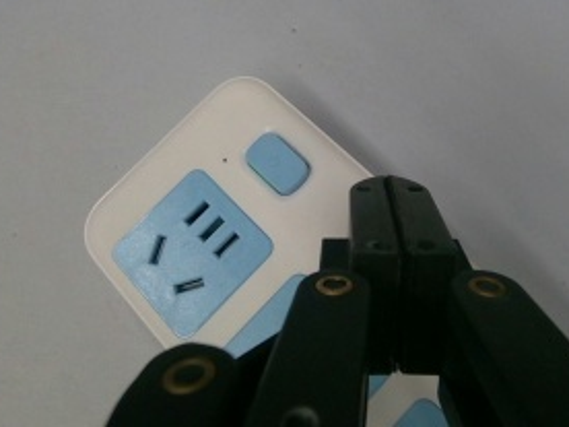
Give me the width of the small blue switch button, please. (in meters)
=> 0.012
Report the longest visible dimension of the small blue switch button. (in meters)
=> 0.018
The small blue switch button — depth, in meters?
=> 0.121
